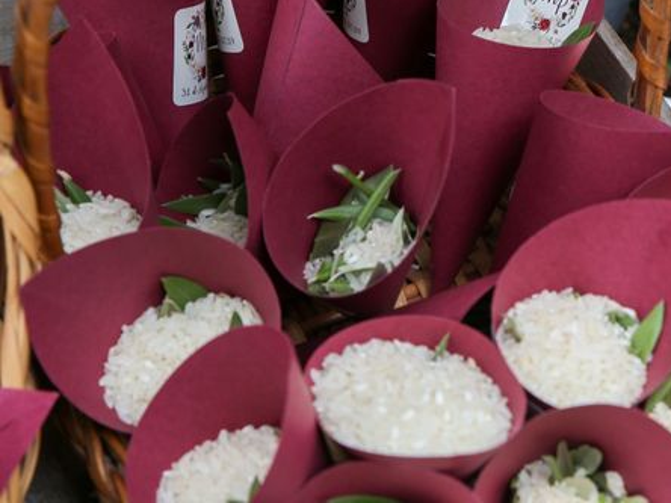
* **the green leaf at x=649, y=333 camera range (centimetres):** 58.9
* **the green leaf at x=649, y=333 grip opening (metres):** 0.009
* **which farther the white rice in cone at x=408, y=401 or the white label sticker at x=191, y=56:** white label sticker
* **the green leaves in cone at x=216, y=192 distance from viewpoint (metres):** 0.668
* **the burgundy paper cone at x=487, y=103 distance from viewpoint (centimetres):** 66.2
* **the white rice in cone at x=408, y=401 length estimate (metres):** 0.072
